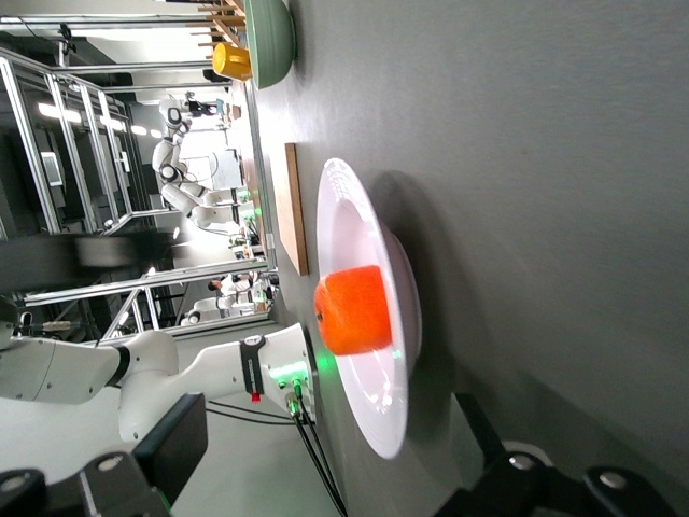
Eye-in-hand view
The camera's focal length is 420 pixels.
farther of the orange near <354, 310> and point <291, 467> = Point <291, 467>.
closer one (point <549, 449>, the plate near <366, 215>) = Point <549, 449>.
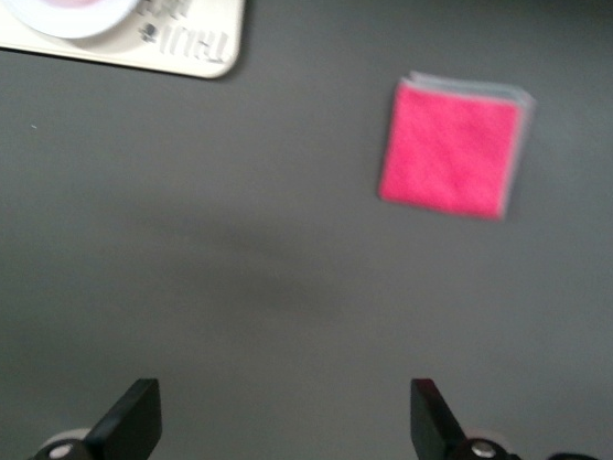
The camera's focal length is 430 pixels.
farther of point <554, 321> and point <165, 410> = Point <165, 410>.
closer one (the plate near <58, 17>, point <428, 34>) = Point <428, 34>.
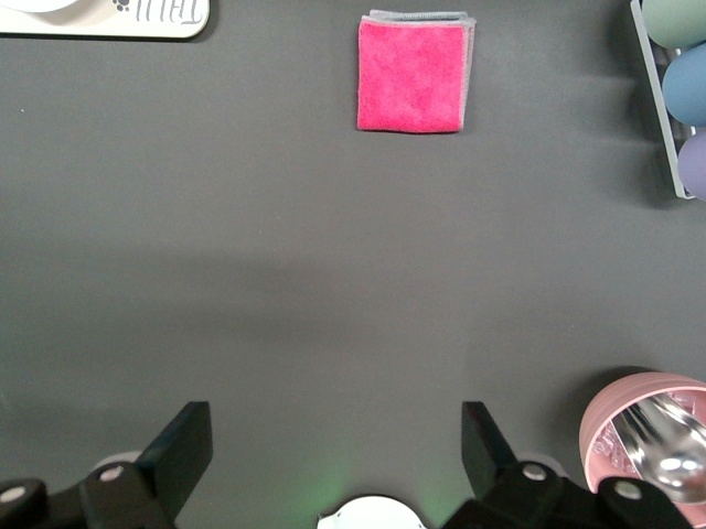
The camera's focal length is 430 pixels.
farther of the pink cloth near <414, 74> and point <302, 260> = Point <302, 260>.
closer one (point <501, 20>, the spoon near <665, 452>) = Point <501, 20>.
